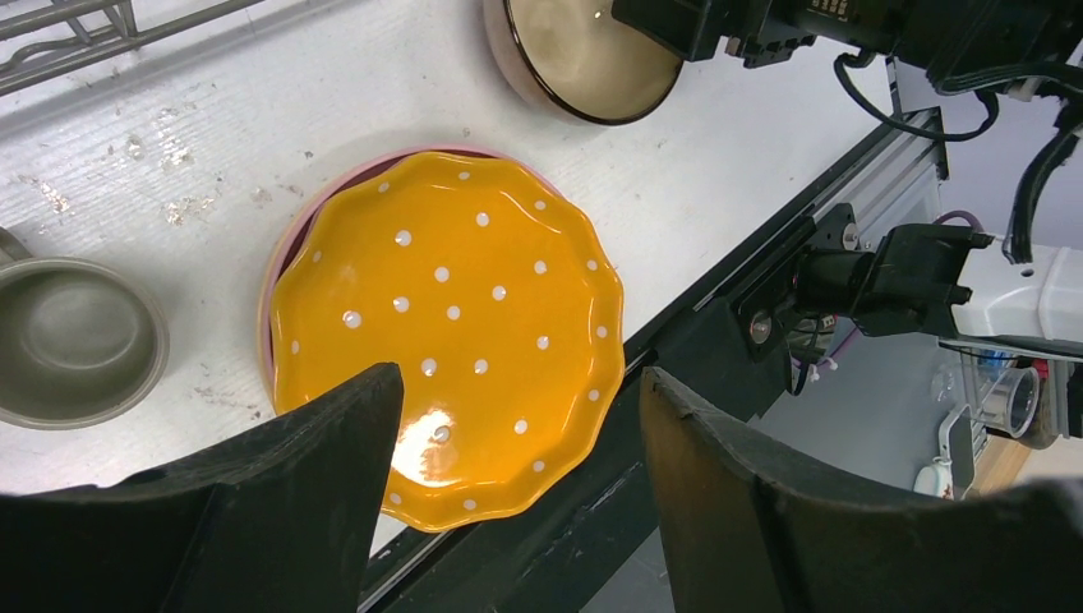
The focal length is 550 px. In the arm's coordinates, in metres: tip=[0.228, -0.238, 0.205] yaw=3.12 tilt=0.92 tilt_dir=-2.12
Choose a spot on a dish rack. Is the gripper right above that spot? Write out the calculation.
Dish rack: pixel (73, 32)
Spot straight below the gripper: (362, 314)
Error right in the picture ≈ -0.109 m
Error up in the picture ≈ 0.124 m
Picture right, in the arm's axes = (cos(yaw), sin(yaw)) = (cos(3.12), sin(3.12)) = (-1.000, 0.022)
Picture up, in the arm's axes = (-sin(yaw), cos(yaw)) = (-0.022, -1.000)
Move = error right * picture right + error up * picture up = -0.109 * (-1.000, 0.022) + 0.124 * (-0.022, -1.000) = (0.106, -0.126) m
Target = tip + move = (0.228, -0.238) + (0.106, -0.126) = (0.334, -0.364) m
Distance to move = sqrt(0.106^2 + (-0.126)^2) = 0.165 m
Lined up (within 0.02 m)? 0.165 >= 0.02, so no
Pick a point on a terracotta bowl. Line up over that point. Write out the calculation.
Terracotta bowl: pixel (584, 67)
Spot straight below the gripper: (362, 314)
Error right in the picture ≈ 0.159 m
Error up in the picture ≈ 0.153 m
Picture right, in the arm's axes = (cos(yaw), sin(yaw)) = (cos(3.12), sin(3.12)) = (-1.000, 0.022)
Picture up, in the arm's axes = (-sin(yaw), cos(yaw)) = (-0.022, -1.000)
Move = error right * picture right + error up * picture up = 0.159 * (-1.000, 0.022) + 0.153 * (-0.022, -1.000) = (-0.162, -0.150) m
Target = tip + move = (0.228, -0.238) + (-0.162, -0.150) = (0.066, -0.388) m
Distance to move = sqrt((-0.162)^2 + (-0.150)^2) = 0.221 m
Lined up already (within 0.02 m)? 0.221 >= 0.02, so no
